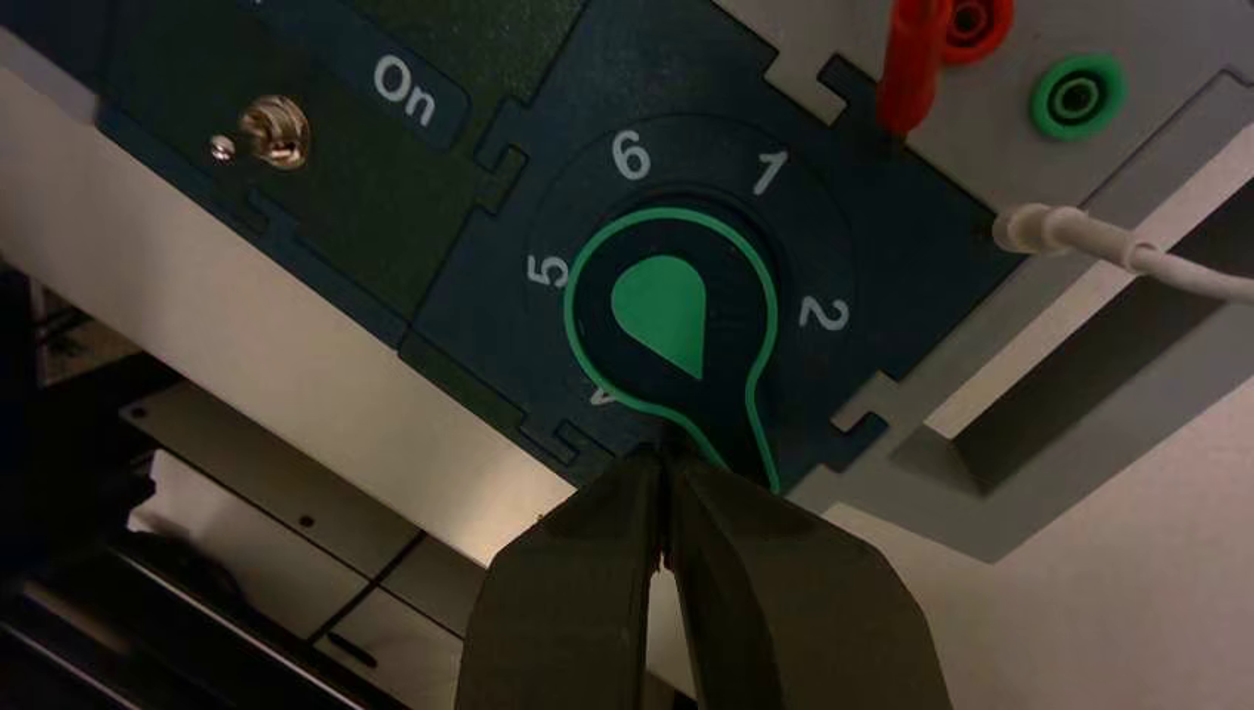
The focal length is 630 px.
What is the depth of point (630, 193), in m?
0.14
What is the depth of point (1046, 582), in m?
0.23
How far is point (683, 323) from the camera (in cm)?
12.0
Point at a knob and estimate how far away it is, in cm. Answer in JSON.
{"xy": [669, 312], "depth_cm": 12.0}
